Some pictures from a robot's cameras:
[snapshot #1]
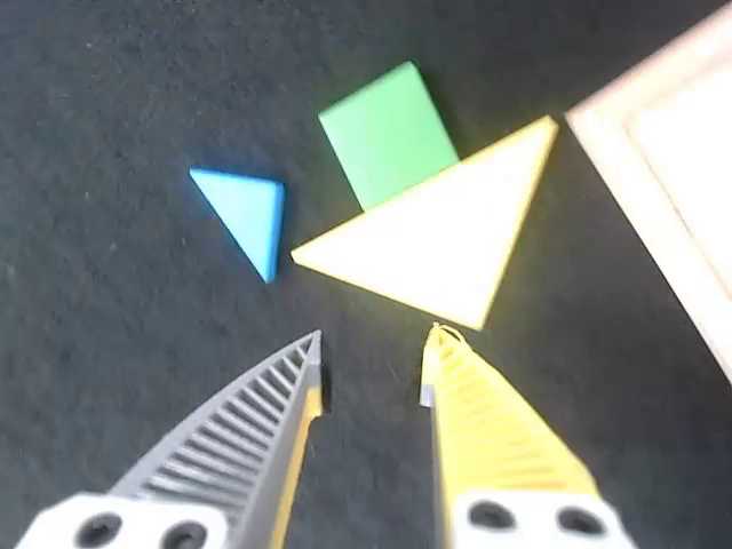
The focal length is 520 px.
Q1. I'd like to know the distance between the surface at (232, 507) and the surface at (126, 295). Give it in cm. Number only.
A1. 15.4

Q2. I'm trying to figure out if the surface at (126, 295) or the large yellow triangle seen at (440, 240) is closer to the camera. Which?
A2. large yellow triangle seen at (440, 240)

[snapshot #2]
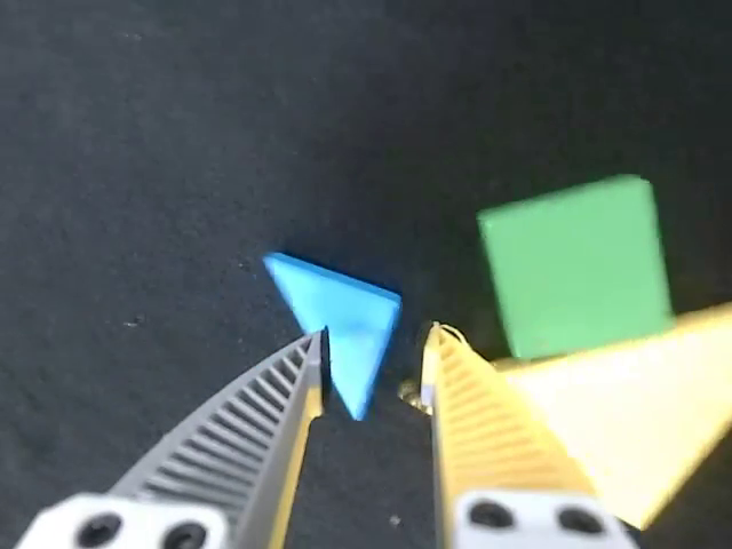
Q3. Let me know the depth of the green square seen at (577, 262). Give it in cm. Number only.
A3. 10.8

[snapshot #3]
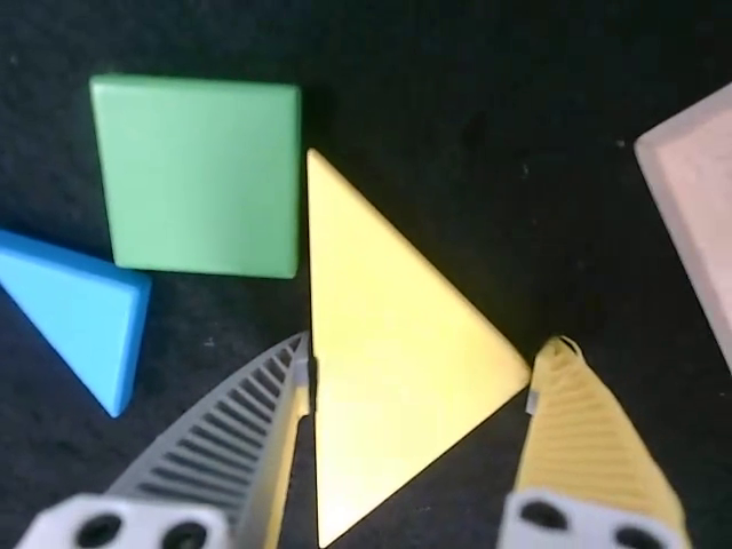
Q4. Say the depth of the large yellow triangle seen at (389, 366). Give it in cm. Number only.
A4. 11.1

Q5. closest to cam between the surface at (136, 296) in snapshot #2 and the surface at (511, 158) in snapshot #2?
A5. surface at (511, 158) in snapshot #2

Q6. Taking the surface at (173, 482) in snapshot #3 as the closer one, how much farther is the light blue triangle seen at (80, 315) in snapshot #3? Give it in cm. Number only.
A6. 2.3

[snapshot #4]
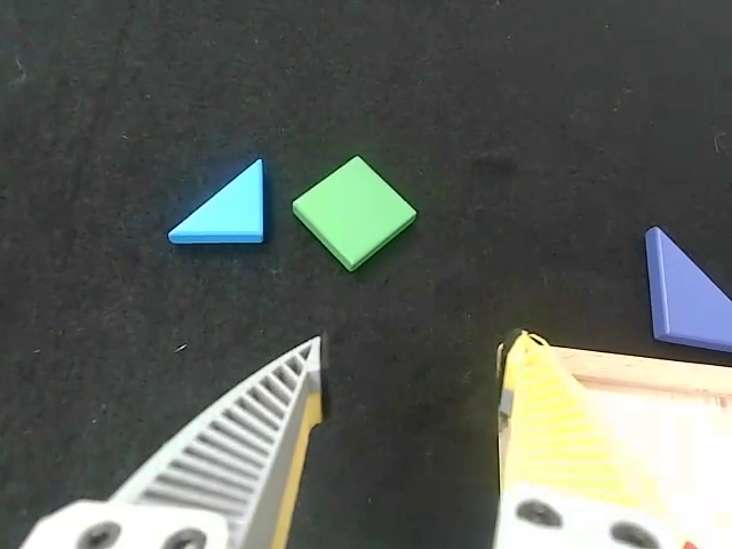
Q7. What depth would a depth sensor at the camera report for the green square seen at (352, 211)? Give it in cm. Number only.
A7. 19.9

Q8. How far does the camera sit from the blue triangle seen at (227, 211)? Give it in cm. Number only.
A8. 19.5

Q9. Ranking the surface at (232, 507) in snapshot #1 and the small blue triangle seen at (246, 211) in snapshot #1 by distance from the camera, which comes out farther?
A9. small blue triangle seen at (246, 211) in snapshot #1

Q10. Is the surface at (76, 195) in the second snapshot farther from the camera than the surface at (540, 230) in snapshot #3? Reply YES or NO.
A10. YES.

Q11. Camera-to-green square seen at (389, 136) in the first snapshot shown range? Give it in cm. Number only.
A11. 16.5

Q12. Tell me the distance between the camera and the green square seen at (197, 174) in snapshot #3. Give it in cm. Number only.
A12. 9.0

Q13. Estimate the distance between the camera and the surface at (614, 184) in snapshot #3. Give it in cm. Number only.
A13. 9.3

